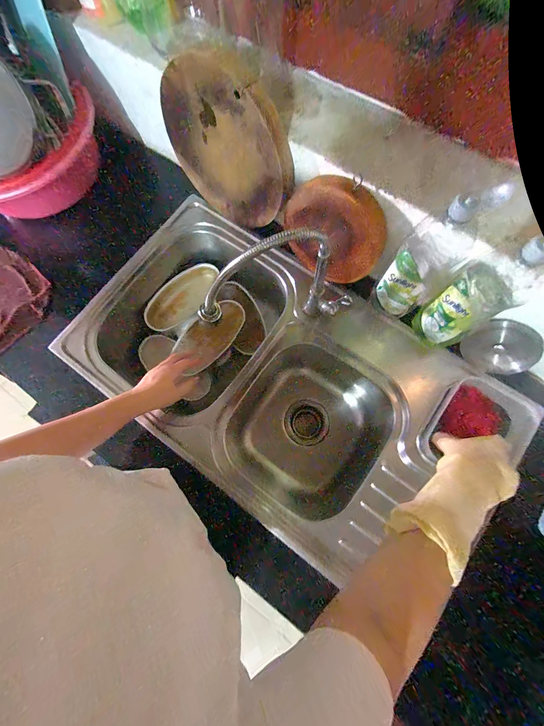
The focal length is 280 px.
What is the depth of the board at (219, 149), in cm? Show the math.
Opposite edges: (185, 50), (271, 223)
True span ≈ 35.9 cm
Apparent span = √((271 - 185)² + (223 - 50)²) = 193 px
Depth = focal length × true span / apparent span = 280 × 35.9 / 193 = 52.1 cm
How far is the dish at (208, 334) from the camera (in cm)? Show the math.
Opposite edges: (187, 371), (245, 315)
True span ≈ 19.6 cm
Apparent span = √((245 - 187)² + (371 - 315)²) = 81 px
Depth = focal length × true span / apparent span = 280 × 19.6 / 81 = 67.8 cm
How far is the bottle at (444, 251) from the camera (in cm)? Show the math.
Opposite edges: (375, 297), (513, 188)
True span ≈ 28.4 cm
Apparent span = √((513 - 375)² + (297 - 188)²) = 176 px
Depth = focal length × true span / apparent span = 280 × 28.4 / 176 = 45.2 cm
